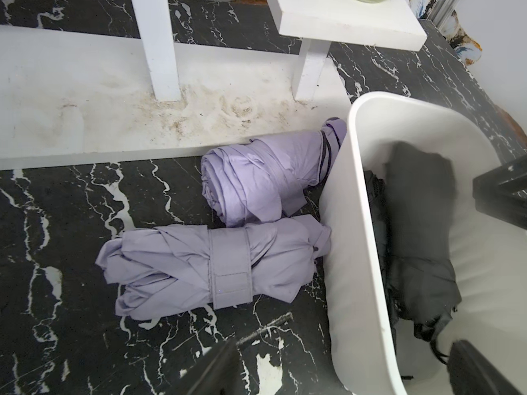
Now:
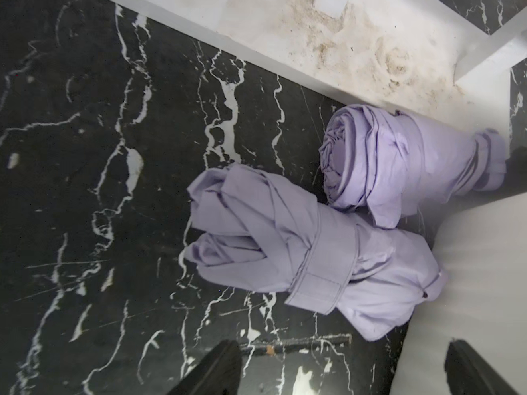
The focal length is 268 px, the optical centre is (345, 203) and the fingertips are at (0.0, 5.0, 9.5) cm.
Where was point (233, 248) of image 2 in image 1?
[147, 285]
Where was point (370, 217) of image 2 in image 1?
[258, 219]
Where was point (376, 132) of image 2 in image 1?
[229, 161]
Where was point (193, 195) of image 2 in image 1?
[101, 264]
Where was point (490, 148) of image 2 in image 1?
[335, 130]
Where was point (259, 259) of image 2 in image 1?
[172, 282]
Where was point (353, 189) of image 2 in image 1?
[232, 206]
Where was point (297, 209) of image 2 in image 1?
[187, 237]
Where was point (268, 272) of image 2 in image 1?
[184, 289]
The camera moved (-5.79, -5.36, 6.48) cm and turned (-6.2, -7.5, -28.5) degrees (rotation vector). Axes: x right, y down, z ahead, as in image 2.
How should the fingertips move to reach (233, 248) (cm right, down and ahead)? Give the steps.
Match in image 1: (147, 285)
Lens distortion: small
Corrected for the turn = (147, 285) rotated by (6.2, 7.5, 28.5) degrees = (190, 164)
Shift in y = 164 - 248 = -84 px
Pixels from centre = 164 - 203 = -39 px
Depth = (focal length × move down - pixels from centre × move ahead) / shift = (268 × (-5.36) - (-39) × 6.48) / (-84) = (-1436.48 - (-252.72)) / (-84) = -1183.76 / (-84) = 14.1 cm
Right of the camera ≈ -5.9 cm
Down from the camera ≈ 2.2 cm
Offset = (right, down, depth) - fingertips = (-5.9, 2.2, 14.1) - (0.0, 5.0, 9.5) = (-5.9, -2.8, 4.6) cm
Between the fingers? no
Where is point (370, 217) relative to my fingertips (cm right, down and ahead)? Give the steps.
Match in image 1: (258, 219)
Lens distortion: small
Corrected for the turn = (258, 219) rotated by (6.2, 7.5, 28.5) degrees = (303, 157)
Shift in x = 303 - 370 = -67 px
Pixels from centre = 303 - 345 = -42 px
Depth = (focal length × move right - pixels from centre × move ahead) / shift = (268 × (-5.79) - (-42) × 6.48) / (-67) = (-1551.72 - (-272.16)) / (-67) = -1279.56 / (-67) = 19.1 cm
Right of the camera = (x - centre x) × depth / focal length = (370 - 345) × 19.1 / 268 = 1.8 cm
Down from the camera = (y - centre y) × depth / focal length = (217 - 203) × 19.1 / 268 = 1.0 cm
Offset = (right, down, depth) - fingertips = (1.8, 1.0, 19.1) - (0.0, 5.0, 9.5) = (1.8, -4.0, 9.6) cm
Between the fingers? no
